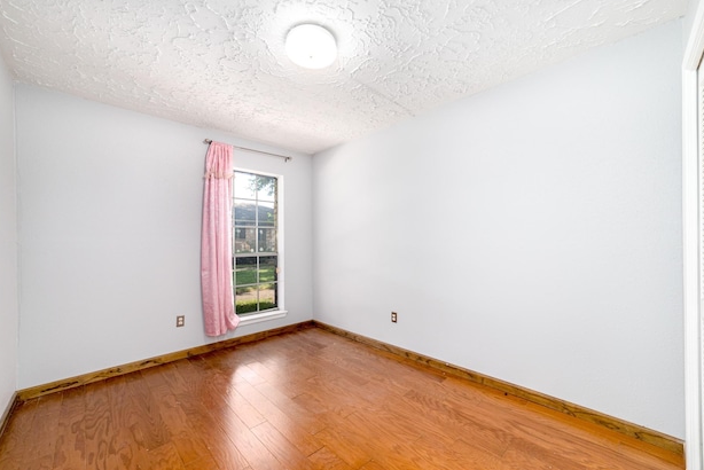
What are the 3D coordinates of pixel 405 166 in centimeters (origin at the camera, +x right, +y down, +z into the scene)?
(54, -68, 290)

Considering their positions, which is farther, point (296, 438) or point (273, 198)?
point (273, 198)

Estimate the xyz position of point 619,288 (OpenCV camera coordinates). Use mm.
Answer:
(1616, 323, 1738)

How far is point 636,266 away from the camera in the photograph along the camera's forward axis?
5.54ft

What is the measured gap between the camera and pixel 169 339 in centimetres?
281

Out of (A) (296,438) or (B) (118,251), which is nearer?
(A) (296,438)

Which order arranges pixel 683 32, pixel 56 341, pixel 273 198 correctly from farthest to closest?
1. pixel 273 198
2. pixel 56 341
3. pixel 683 32

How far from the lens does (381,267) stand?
3.14 meters

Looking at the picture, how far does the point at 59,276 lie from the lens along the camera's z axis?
7.50 ft

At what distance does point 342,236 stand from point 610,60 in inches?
108

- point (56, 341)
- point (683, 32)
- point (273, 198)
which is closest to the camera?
point (683, 32)

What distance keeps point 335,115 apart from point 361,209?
106cm

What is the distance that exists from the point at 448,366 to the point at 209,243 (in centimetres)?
261

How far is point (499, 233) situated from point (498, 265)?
251 millimetres

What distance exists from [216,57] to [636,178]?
8.87 ft

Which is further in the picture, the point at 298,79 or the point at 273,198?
the point at 273,198

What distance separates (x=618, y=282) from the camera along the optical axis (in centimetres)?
174

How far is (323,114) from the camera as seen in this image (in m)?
2.75

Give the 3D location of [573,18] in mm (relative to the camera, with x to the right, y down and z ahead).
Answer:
(1208, -1176, 1577)

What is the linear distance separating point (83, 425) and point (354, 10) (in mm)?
2962

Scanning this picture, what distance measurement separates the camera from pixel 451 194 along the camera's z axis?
255 cm

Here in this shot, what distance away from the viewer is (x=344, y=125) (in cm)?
303

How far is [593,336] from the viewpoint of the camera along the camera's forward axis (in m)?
1.82
